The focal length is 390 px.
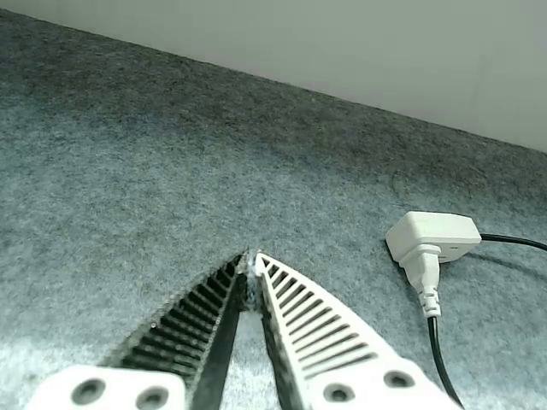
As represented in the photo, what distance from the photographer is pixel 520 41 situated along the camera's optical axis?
0.294m

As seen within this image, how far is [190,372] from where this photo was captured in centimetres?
8.1

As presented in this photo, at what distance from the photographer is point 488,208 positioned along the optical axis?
0.956 ft

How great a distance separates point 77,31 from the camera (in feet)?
0.944

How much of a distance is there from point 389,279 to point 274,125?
135 mm

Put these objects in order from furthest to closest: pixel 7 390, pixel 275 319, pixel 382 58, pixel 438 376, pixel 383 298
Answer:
pixel 382 58
pixel 383 298
pixel 438 376
pixel 7 390
pixel 275 319

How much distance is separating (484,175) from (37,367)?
32.5 cm

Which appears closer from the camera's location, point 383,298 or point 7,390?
point 7,390

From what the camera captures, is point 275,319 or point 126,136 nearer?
point 275,319

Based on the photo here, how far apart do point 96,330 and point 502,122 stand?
36.1cm

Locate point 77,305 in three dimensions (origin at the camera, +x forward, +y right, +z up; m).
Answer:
(0.165, -0.083, -0.042)

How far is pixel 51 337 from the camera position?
154 millimetres

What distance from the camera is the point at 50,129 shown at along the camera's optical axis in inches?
8.72

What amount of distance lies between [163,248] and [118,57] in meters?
0.165

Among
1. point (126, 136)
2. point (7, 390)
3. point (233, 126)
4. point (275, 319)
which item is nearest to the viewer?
point (275, 319)

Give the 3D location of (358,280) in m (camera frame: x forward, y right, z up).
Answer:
(0.216, 0.047, -0.042)

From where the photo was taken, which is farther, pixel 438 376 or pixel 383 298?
pixel 383 298

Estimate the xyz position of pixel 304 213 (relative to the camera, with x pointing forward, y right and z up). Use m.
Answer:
(0.236, 0.019, -0.004)

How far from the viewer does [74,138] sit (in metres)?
0.222

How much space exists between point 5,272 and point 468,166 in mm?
322

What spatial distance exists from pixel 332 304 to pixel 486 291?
0.593ft

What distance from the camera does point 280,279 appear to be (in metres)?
0.122

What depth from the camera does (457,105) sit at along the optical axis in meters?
0.337
